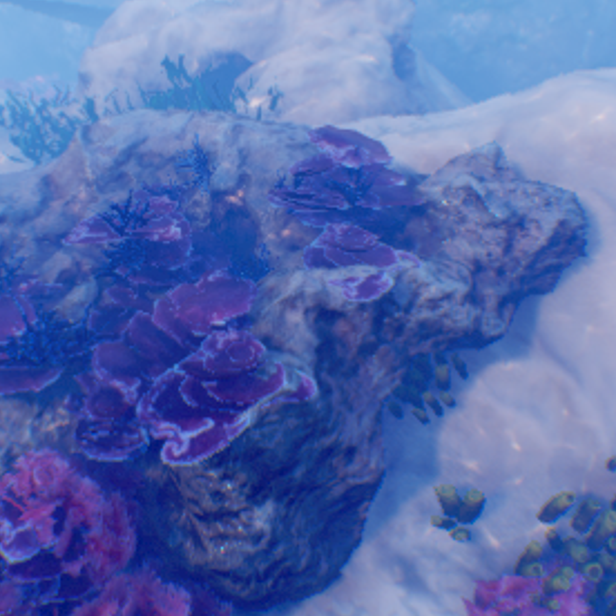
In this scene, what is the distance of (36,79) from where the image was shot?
24.2 m

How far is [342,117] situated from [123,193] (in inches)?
161

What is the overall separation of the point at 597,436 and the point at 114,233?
5452 millimetres

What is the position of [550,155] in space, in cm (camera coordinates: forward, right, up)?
(889, 283, 190)

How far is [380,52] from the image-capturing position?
1259 cm

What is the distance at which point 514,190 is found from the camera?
8.07 metres

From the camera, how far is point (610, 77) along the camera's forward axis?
9.68 meters

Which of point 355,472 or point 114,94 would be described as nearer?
point 355,472

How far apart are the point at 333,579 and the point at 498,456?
7.29ft

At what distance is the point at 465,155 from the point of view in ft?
27.3

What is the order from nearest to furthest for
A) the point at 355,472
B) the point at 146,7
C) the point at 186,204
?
the point at 355,472 → the point at 186,204 → the point at 146,7

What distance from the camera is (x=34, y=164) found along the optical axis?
1295 cm

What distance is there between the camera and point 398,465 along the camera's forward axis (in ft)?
27.3

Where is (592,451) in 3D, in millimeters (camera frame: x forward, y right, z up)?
(8168, 2853, -1400)

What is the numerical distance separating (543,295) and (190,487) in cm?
463

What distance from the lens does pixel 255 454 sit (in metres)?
6.14

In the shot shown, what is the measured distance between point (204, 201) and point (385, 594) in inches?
190

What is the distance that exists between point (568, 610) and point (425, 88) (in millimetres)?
10212

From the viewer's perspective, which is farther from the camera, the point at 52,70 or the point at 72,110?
the point at 52,70

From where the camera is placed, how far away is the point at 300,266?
743cm

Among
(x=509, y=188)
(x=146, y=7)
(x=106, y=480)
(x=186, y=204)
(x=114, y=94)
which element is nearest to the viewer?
(x=106, y=480)

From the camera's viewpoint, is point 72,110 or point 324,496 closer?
point 324,496

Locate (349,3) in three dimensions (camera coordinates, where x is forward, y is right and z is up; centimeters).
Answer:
(1328, 76, 588)
